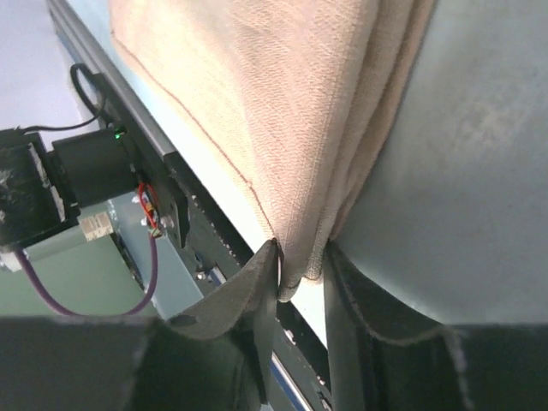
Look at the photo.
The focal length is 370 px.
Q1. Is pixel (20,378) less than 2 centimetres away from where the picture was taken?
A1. Nope.

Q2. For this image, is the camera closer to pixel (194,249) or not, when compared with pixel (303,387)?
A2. Nope.

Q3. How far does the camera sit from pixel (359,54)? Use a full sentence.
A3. Pixel (359,54) sits 9.1 centimetres from the camera.

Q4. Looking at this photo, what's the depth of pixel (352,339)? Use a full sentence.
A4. Judging by eye, pixel (352,339) is 7.3 centimetres from the camera.

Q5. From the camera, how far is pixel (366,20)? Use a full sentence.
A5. Judging by eye, pixel (366,20) is 8.5 centimetres from the camera.

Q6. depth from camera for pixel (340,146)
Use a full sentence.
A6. The image puts pixel (340,146) at a depth of 11.2 centimetres.

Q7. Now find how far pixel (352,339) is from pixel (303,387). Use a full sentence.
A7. Going straight from pixel (303,387) to pixel (352,339) covers 18.4 centimetres.

